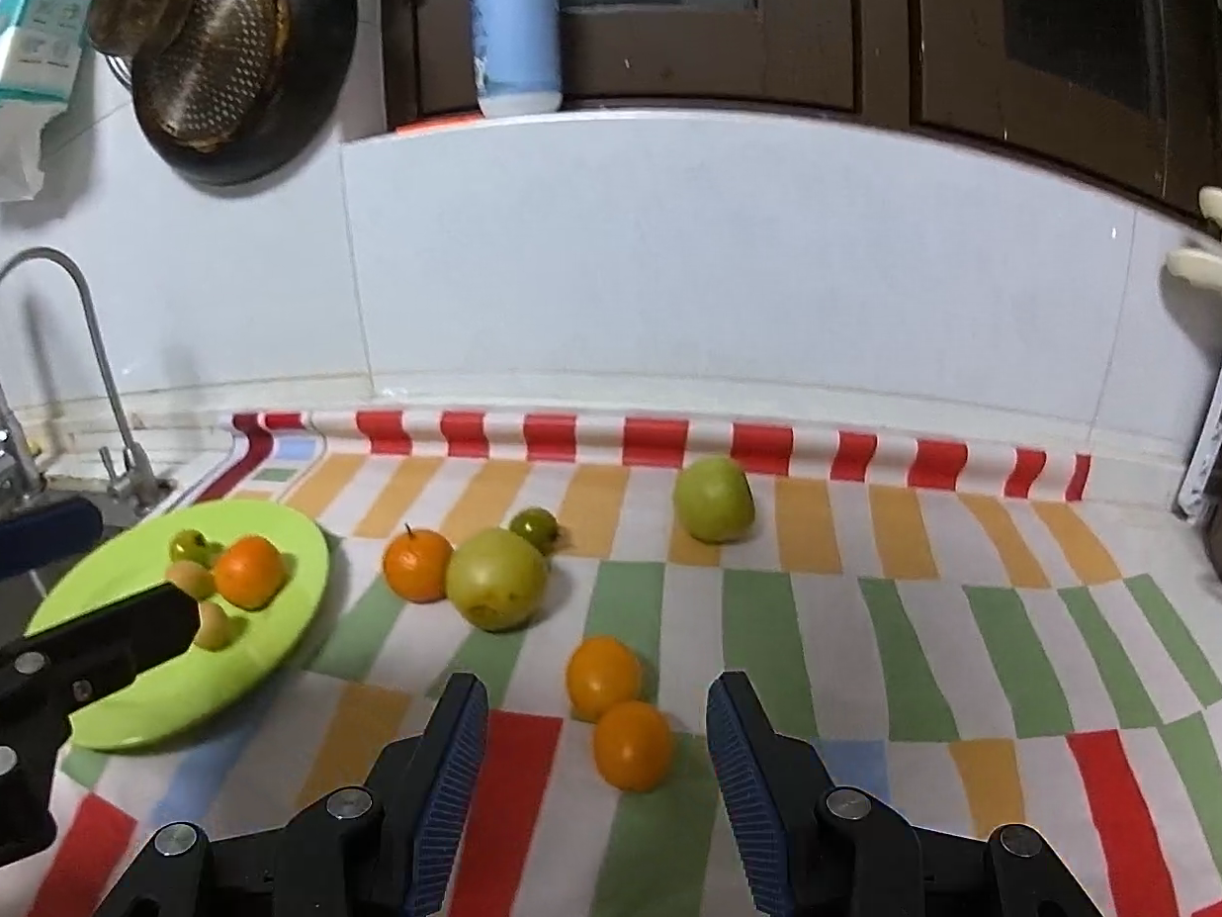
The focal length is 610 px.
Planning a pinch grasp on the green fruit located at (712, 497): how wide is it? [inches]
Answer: About 1.7 inches.
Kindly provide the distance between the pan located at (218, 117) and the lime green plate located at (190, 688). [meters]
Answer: About 0.384 meters.
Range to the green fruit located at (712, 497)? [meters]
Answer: About 0.336 meters.
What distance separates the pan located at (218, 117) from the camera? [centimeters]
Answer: About 30.1 centimeters.
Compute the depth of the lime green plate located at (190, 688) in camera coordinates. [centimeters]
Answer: About 24.6 centimeters.
